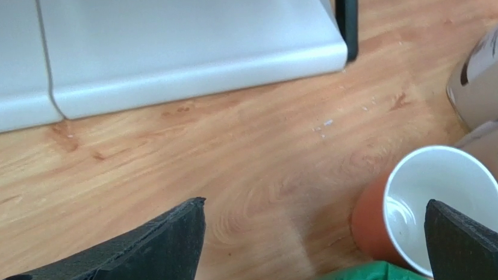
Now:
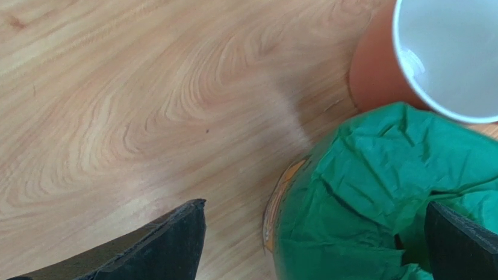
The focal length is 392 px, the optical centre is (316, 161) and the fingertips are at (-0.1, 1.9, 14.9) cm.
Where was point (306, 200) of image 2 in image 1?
out of view
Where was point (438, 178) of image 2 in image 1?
out of view
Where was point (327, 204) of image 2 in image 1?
out of view
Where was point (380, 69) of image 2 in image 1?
[373, 223]
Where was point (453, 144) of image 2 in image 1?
out of view
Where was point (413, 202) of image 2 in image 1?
out of view
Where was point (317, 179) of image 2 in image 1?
out of view
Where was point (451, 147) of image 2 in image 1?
out of view
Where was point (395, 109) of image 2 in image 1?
[379, 267]
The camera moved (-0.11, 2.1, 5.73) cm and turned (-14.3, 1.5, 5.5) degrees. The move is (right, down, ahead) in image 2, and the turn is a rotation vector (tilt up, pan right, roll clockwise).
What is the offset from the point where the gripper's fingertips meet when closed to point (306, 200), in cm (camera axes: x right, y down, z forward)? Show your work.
Same point in image 1: out of view, so can't triangulate
Depth by eye ≈ 14.9 cm
Right of the camera = (x − centre x) × depth / focal length = (306 − 316) × 14.9 / 392 = -0.4 cm
Down from the camera = (y − centre y) × depth / focal length = (200 − 161) × 14.9 / 392 = 1.5 cm
From the fingertips = (right, down, depth) − fingertips = (-0.4, 1.5, 14.9) − (-0.1, 1.9, 14.9) = (-0.3, -0.4, 0.0) cm
If I closed now, would that point be between the fingertips? yes
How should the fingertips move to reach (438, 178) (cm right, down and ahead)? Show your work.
Same point in image 1: out of view, so can't triangulate
Depth by eye ≈ 15.6 cm
Right of the camera = (x − centre x) × depth / focal length = (438 − 316) × 15.6 / 392 = 4.9 cm
Down from the camera = (y − centre y) × depth / focal length = (178 − 161) × 15.6 / 392 = 0.7 cm
From the fingertips = (right, down, depth) − fingertips = (4.9, 0.7, 15.6) − (-0.1, 1.9, 14.9) = (5.0, -1.2, 0.7) cm
If I closed now, would that point be between the fingertips? maybe
